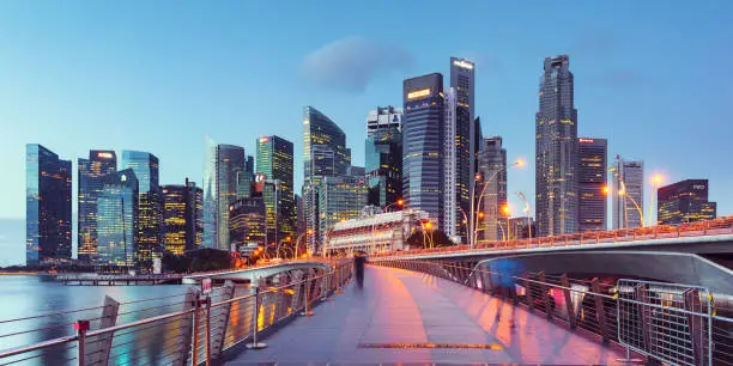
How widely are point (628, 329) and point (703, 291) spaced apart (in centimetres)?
180

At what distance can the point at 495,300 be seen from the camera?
21.4m

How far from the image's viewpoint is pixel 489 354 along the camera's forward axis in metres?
9.77

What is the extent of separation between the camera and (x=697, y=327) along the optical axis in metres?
7.48

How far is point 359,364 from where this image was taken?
29.3ft

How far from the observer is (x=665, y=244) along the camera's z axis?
3769cm

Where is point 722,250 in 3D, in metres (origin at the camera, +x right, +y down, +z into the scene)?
(20.17, 3.83, 33.44)

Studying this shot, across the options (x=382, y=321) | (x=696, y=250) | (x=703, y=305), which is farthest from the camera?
(x=696, y=250)

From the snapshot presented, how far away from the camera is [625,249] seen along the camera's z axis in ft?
142

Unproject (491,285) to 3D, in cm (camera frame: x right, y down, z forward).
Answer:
(541, 442, 2552)

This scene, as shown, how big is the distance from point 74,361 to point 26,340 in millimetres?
24439

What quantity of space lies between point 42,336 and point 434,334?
211 ft

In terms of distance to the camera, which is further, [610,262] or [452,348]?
[610,262]

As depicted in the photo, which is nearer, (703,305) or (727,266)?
(703,305)

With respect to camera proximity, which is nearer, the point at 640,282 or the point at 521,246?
the point at 640,282

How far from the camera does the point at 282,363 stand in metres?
9.09

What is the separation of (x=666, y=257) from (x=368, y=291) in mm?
23311

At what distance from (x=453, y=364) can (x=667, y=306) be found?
3102 mm

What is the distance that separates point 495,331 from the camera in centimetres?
1263

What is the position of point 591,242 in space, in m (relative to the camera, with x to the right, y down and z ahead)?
(19.05, 5.03, 50.12)

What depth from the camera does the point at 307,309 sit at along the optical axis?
1675 cm

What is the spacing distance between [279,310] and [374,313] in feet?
9.85

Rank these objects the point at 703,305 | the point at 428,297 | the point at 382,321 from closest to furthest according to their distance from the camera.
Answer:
the point at 703,305
the point at 382,321
the point at 428,297
